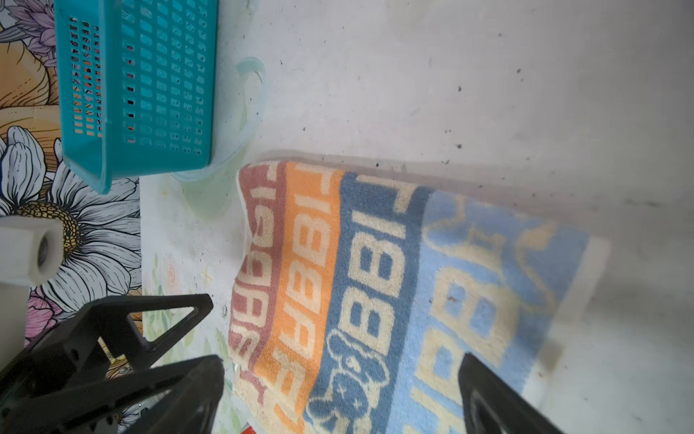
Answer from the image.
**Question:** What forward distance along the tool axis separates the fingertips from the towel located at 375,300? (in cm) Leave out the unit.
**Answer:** 6.2

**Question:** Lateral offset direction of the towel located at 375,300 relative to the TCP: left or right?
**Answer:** right

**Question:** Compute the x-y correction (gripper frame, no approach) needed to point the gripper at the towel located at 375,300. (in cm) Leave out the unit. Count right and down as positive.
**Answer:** [2.5, 2.4]

